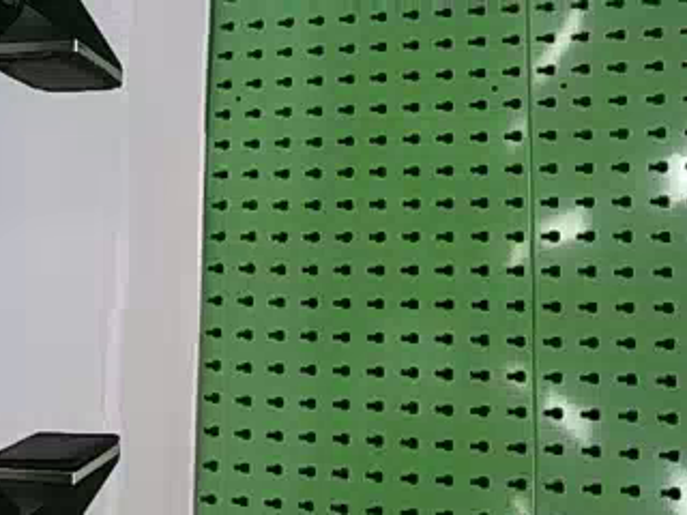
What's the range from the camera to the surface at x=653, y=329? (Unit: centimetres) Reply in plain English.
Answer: From the viewpoint of this photo, the surface at x=653, y=329 is 66 cm away.
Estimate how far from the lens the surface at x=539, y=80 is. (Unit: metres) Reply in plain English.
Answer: The camera is separated from the surface at x=539, y=80 by 0.72 m.
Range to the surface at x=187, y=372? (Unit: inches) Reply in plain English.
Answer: The estimated depth of the surface at x=187, y=372 from the camera is 28 in.
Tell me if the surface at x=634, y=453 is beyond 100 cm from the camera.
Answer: Nope.
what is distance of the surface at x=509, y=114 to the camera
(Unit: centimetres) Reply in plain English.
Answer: Relative to the camera, the surface at x=509, y=114 sits at a depth of 72 cm.
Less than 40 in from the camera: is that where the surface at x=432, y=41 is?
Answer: Yep.
